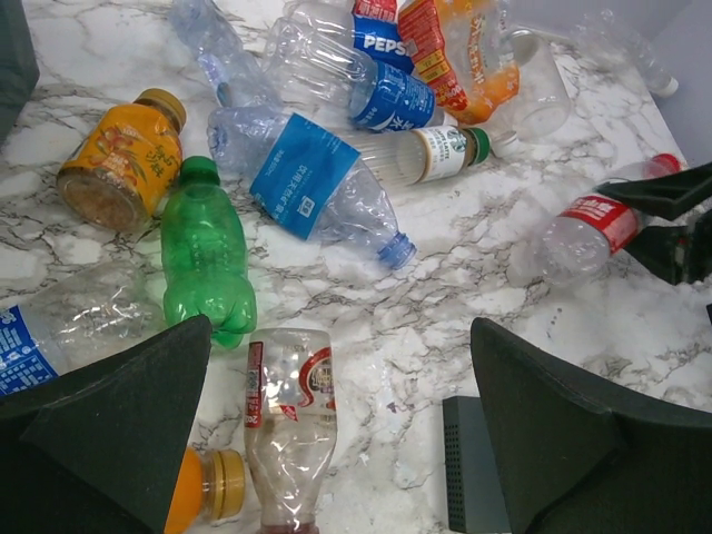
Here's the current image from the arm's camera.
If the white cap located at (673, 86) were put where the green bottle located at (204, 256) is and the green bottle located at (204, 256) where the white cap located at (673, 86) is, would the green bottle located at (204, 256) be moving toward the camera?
No
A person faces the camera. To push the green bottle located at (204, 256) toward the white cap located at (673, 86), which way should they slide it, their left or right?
Left
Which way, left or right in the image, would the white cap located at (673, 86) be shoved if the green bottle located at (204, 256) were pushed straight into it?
Right
